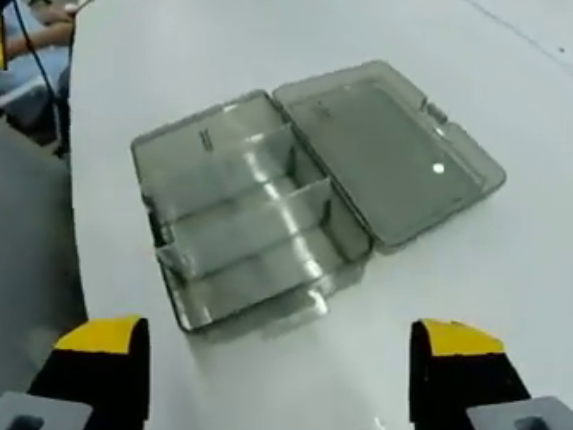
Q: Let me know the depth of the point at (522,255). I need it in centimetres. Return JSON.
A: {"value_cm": 22}
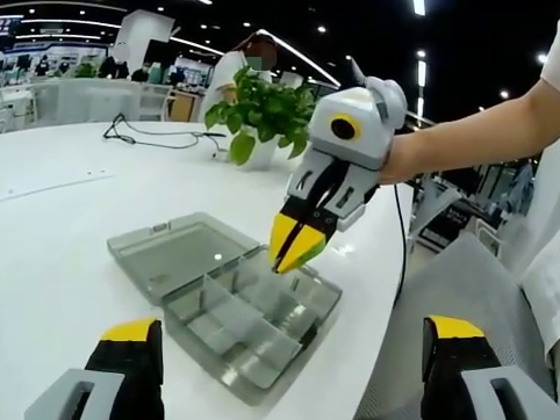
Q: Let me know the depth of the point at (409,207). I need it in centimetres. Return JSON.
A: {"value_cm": 98}
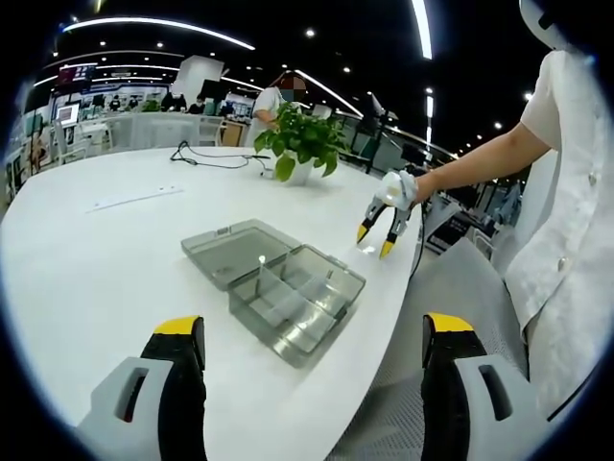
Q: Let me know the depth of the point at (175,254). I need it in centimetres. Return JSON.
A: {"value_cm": 26}
